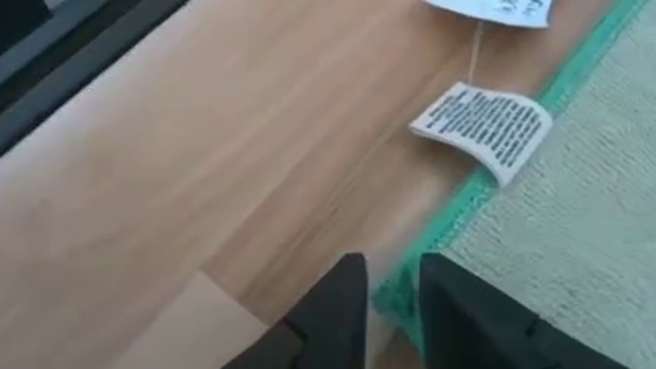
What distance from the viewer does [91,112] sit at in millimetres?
130

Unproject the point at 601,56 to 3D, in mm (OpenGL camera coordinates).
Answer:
(82, 38, -154)

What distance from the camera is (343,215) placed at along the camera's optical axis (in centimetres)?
12.9

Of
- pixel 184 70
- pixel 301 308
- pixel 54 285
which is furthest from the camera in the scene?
pixel 184 70

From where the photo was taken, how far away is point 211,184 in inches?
5.02

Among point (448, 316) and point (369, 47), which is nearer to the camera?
point (448, 316)

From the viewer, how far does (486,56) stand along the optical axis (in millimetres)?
150

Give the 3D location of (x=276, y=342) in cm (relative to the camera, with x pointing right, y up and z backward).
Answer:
(-0.6, -2.0, -6.7)

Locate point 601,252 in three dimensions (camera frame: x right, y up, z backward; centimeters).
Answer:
(7.0, -1.8, -13.3)

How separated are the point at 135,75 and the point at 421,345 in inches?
3.79

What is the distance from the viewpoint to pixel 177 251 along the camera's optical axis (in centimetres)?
12.1

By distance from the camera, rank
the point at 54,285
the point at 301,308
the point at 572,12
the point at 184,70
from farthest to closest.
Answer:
the point at 572,12, the point at 184,70, the point at 54,285, the point at 301,308

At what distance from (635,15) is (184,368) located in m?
0.164

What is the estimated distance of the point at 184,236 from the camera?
0.402 feet

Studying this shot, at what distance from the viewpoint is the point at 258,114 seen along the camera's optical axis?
13.5 centimetres

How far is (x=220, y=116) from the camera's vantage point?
0.134 m

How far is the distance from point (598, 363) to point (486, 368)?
1.4 cm

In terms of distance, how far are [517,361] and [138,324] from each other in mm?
83

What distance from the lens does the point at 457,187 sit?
0.135 meters

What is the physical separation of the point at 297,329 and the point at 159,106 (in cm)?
8.2

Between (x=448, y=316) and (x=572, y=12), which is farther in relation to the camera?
(x=572, y=12)

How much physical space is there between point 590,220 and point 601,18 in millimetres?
67

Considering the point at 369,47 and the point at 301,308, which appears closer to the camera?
the point at 301,308
